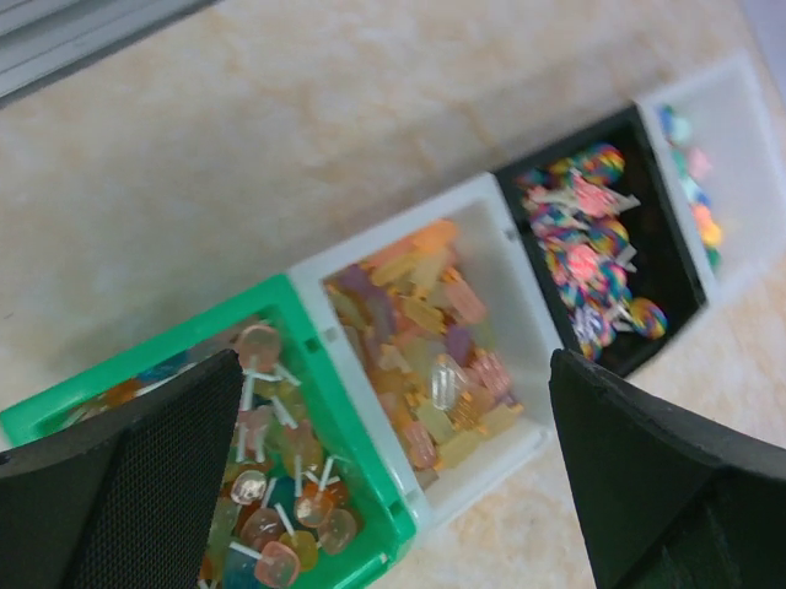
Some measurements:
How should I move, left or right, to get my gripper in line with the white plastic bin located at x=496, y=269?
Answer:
right
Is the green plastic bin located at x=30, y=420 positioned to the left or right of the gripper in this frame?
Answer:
left
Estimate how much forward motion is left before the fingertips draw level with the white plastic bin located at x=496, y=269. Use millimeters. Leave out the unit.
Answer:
121
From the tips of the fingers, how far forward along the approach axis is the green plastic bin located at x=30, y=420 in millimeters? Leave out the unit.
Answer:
7
